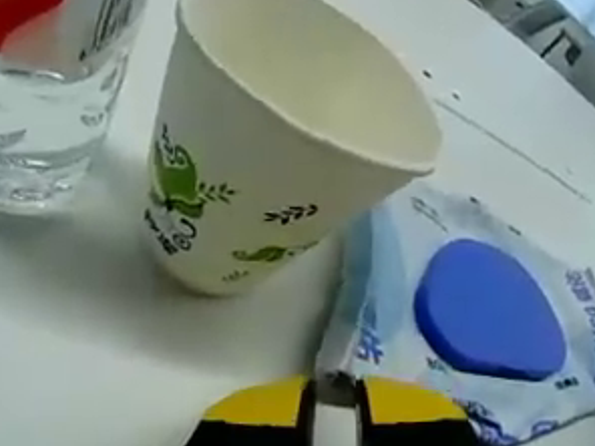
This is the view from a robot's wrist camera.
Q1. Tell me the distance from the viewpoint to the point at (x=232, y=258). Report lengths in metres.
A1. About 0.11 m.

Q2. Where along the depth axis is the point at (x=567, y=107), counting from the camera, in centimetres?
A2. Approximately 65 cm.

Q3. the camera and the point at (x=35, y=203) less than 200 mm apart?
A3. yes

